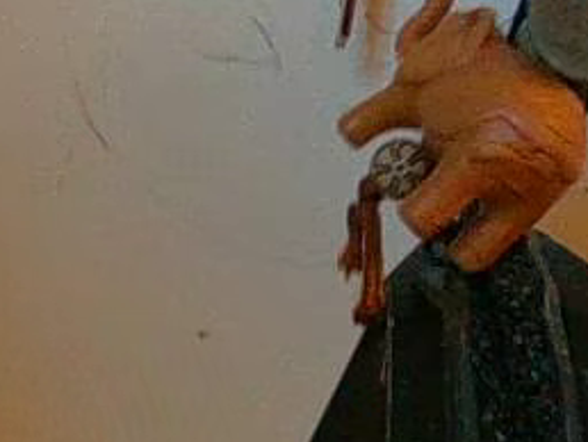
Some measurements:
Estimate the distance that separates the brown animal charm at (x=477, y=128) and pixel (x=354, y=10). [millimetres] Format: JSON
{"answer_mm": 67}
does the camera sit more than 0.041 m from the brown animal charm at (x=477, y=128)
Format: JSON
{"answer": true}
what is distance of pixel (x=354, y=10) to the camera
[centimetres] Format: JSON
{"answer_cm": 15}
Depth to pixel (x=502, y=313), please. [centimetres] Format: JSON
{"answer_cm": 8}
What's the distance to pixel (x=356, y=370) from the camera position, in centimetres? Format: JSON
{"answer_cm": 8}
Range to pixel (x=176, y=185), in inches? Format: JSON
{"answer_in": 7}
